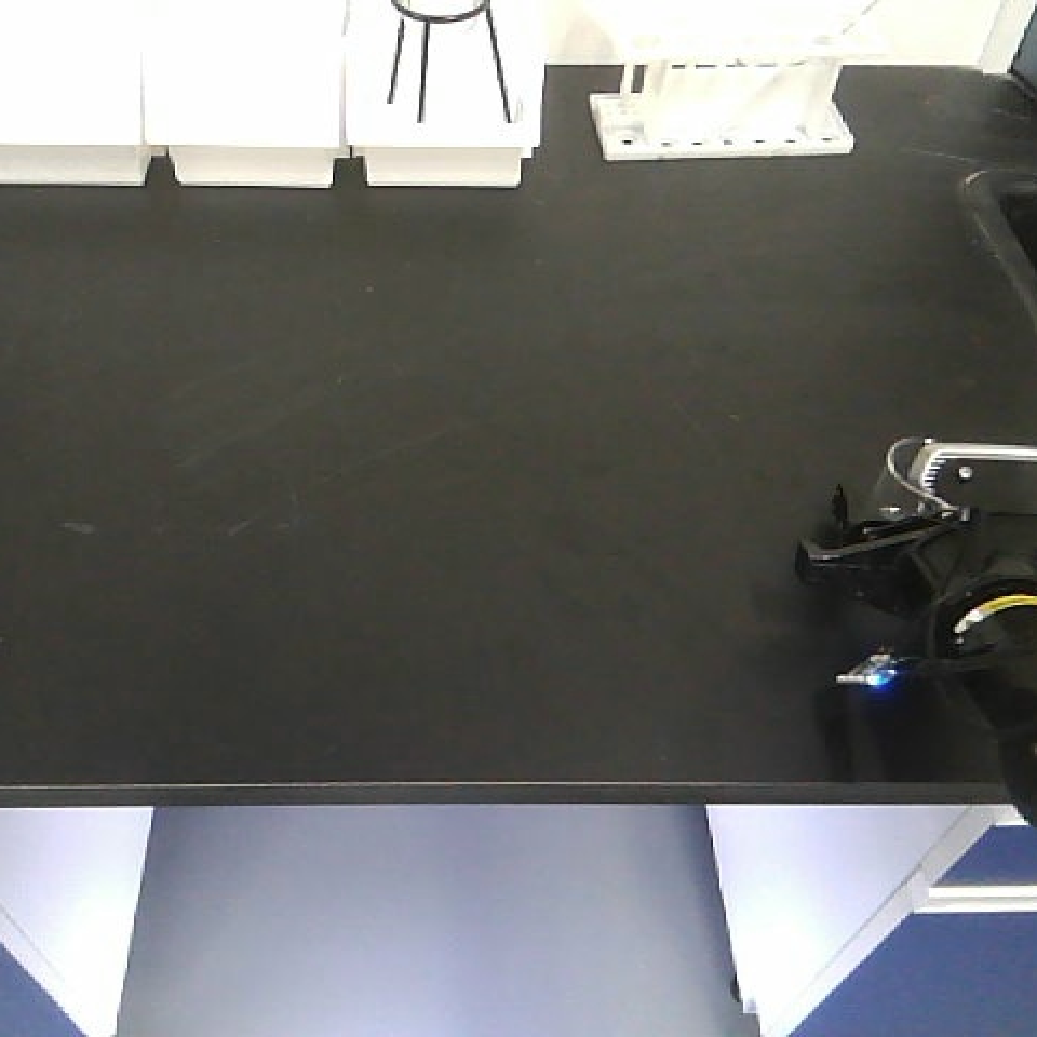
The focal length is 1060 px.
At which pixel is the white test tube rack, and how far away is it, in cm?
(722, 78), 92.1 cm
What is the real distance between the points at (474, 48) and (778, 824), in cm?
81.1
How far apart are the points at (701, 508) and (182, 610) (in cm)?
32.6
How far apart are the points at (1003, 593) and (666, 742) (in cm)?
18.4
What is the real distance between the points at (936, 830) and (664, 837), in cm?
64.0
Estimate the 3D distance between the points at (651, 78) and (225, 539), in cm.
56.0
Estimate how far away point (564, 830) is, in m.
1.339
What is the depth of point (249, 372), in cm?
75.9
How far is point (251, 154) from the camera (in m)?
0.865
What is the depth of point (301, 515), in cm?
67.2
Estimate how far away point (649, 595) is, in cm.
62.9
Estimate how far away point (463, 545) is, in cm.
65.5
